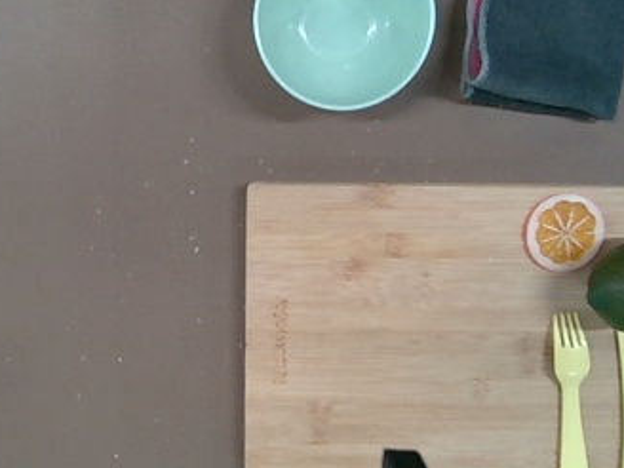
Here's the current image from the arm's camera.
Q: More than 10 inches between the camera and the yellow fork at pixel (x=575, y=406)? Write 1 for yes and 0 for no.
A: 1
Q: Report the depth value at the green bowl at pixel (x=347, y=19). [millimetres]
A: It's roughly 527 millimetres from the lens.
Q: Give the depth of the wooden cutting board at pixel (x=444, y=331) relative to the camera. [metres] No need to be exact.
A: Roughly 0.58 metres from the viewpoint.
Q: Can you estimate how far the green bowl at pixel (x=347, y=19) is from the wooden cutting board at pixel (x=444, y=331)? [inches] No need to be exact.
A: ~10 inches
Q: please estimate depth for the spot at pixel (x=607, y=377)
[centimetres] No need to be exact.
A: It's 59 centimetres away.
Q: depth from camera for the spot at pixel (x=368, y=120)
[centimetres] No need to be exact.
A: Estimated at 56 centimetres.
